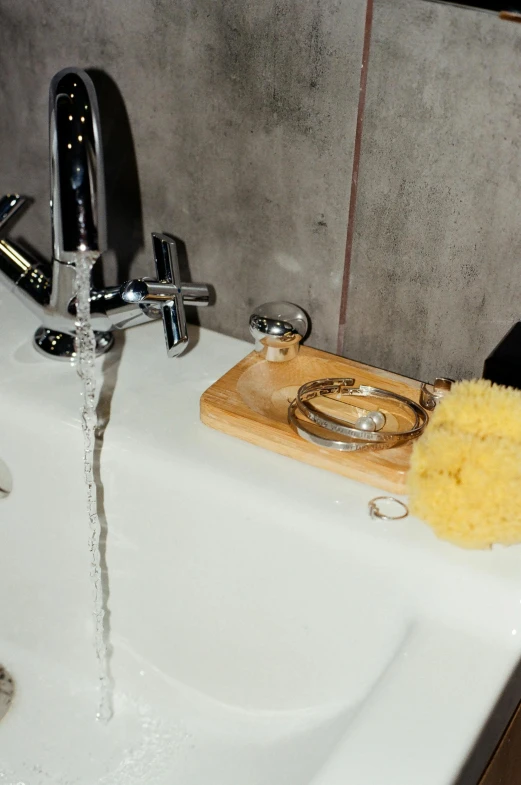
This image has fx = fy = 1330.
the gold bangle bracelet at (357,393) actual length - 69 mm
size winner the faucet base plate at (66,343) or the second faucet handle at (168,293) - the second faucet handle
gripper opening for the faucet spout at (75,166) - 25 mm
